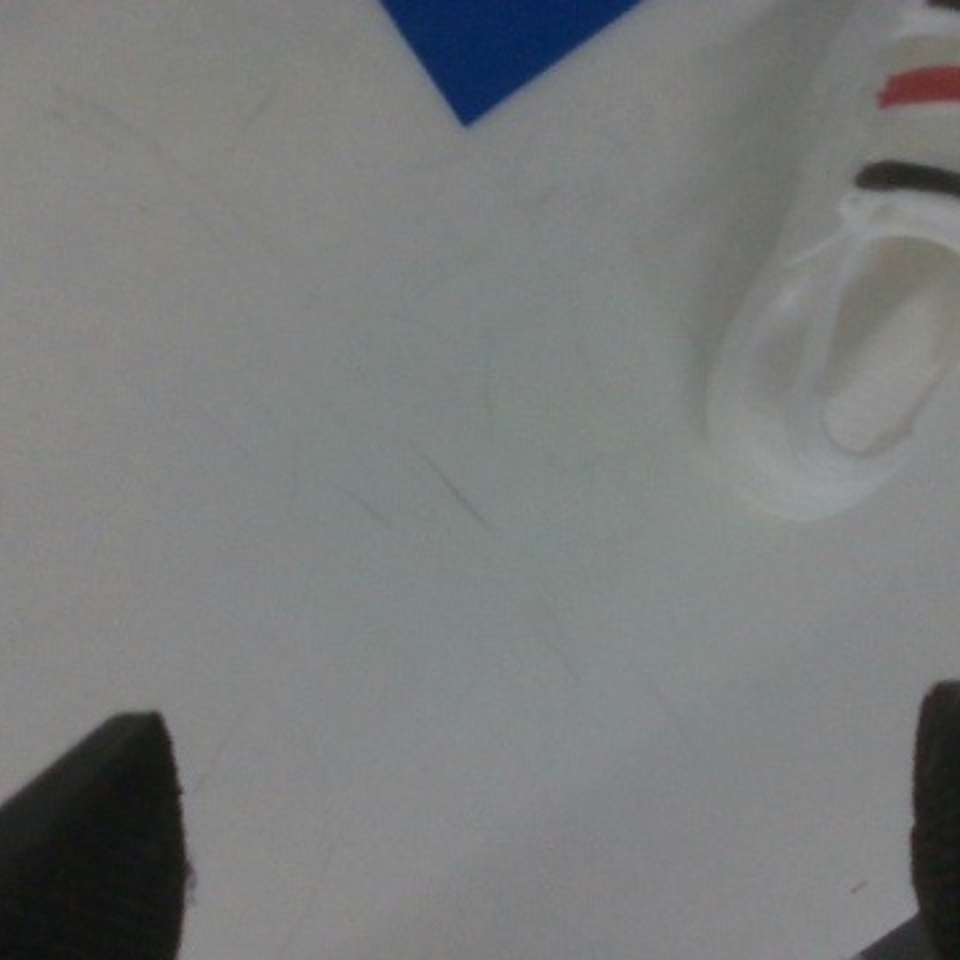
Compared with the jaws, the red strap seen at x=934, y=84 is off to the right.
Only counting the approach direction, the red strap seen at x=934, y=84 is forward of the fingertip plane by 13.8 centimetres.
